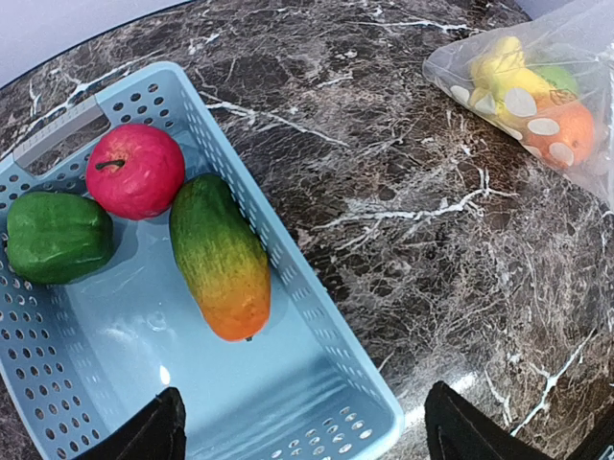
> A gripper heading camera-right to come level with the large green fruit at (221, 258) halts here. Which error is this, stopped short or overshot?
Overshot.
> If this photo were rotated a quarter turn clockwise, which part would the bag at (538, 77) end up in, top or bottom?
Bottom.
> Sharing only one half of the picture, right or left, which half would mostly show the basket at (92, 345)?
Left.
